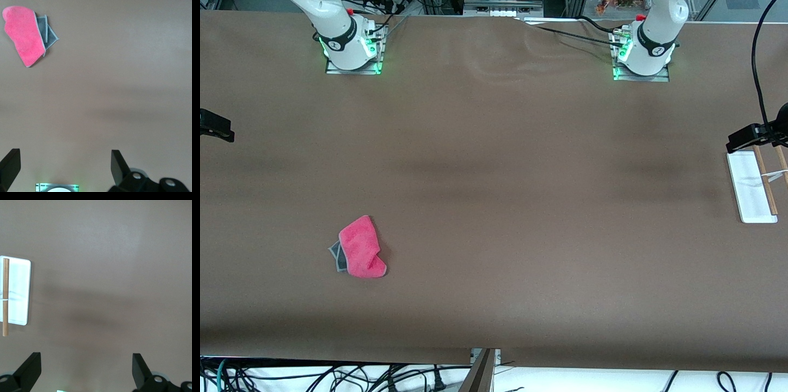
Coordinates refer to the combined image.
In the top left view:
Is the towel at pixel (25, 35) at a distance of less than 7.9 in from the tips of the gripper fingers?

no

